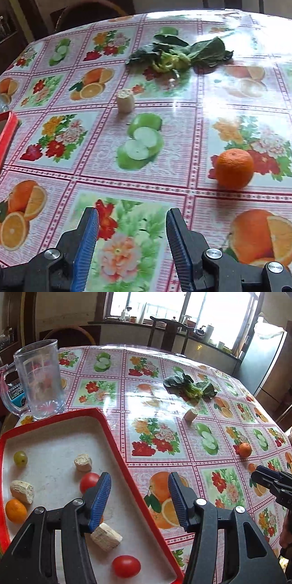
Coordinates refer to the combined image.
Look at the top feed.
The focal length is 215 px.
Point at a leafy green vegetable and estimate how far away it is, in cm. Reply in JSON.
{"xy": [177, 55], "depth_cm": 29.3}
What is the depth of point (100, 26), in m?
0.429
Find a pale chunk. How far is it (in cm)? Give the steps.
Pixel: (125, 100)
Edge pixels: (122, 89), (128, 113)
Size in pixels = sqrt((128 - 122)^2 + (113 - 89)^2) = 25 px
Actual size: about 3.3 cm
Distance = focal length * actual size / size in pixels = 215 * 3.3 / 25 = 28.4 cm
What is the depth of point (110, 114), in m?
0.286
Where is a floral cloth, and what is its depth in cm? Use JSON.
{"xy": [194, 127], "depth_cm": 23.4}
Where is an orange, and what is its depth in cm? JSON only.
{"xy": [235, 169], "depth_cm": 15.9}
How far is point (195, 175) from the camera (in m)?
0.196
